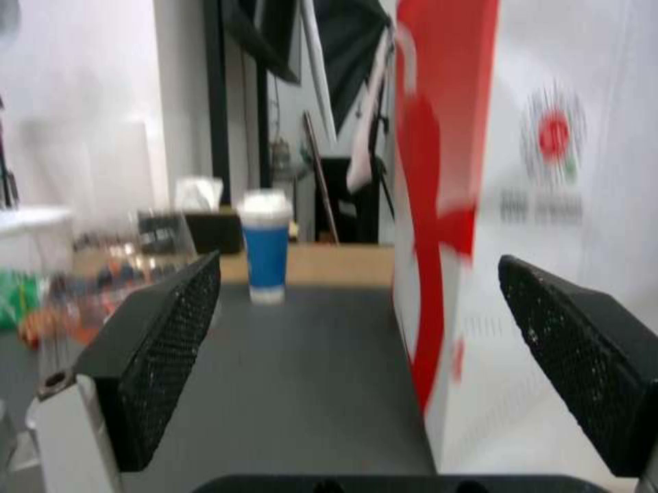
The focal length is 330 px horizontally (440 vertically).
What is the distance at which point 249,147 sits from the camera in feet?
4.16

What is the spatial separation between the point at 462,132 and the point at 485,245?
2.12 inches

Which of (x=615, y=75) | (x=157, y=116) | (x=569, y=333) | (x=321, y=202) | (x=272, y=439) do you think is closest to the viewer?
(x=569, y=333)

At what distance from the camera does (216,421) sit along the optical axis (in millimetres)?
322

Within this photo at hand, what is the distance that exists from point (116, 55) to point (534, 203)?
949 mm

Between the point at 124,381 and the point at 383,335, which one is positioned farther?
the point at 383,335

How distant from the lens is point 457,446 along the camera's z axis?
0.23m

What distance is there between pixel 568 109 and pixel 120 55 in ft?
3.09

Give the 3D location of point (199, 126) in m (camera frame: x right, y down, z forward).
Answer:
(-0.395, -0.272, 1.000)

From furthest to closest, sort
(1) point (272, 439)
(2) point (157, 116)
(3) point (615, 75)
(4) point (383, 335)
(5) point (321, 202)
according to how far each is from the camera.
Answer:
(5) point (321, 202)
(2) point (157, 116)
(4) point (383, 335)
(1) point (272, 439)
(3) point (615, 75)

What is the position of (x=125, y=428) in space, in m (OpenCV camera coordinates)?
(-0.044, 0.030, 0.071)

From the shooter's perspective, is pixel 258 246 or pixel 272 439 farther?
pixel 258 246

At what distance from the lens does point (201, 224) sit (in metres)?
0.75

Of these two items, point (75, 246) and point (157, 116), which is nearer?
point (75, 246)

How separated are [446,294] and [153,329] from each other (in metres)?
0.19

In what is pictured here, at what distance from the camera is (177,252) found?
1.869 feet

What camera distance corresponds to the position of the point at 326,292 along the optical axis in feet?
1.98

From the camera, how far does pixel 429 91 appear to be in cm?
24.1

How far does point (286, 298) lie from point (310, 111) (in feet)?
7.93

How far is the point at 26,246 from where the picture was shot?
54.4 centimetres

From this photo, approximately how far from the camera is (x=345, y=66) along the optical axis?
131.1 centimetres

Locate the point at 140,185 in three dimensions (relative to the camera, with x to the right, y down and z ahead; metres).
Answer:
(-0.469, -0.112, 0.819)

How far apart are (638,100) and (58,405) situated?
27.0 cm
